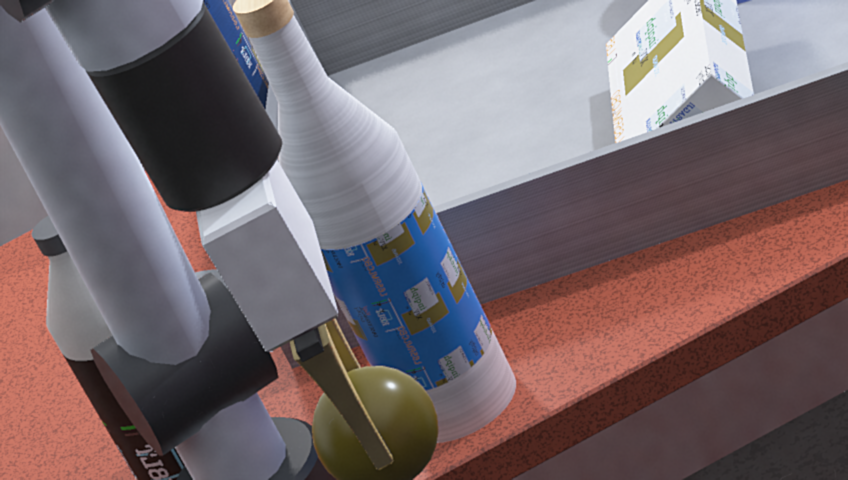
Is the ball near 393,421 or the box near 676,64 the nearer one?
The ball.

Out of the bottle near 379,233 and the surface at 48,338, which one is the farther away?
The surface at 48,338.

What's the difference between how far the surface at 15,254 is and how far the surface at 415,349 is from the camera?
1.6ft.

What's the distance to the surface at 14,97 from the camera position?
4.8ft.

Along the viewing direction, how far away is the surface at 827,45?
6.1ft.

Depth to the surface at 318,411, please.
4.0ft.

